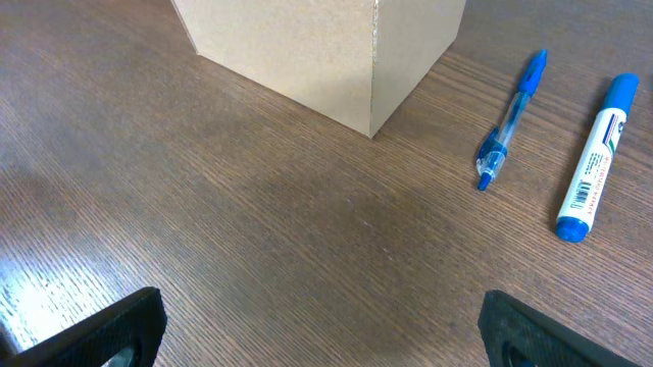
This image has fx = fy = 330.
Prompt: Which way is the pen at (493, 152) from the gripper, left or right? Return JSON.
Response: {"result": "right"}

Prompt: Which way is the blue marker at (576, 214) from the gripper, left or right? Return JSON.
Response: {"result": "right"}

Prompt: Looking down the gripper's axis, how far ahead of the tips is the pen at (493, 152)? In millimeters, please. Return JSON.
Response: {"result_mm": 131}

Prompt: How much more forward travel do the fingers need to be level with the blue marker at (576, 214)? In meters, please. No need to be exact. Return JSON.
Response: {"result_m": 0.08}

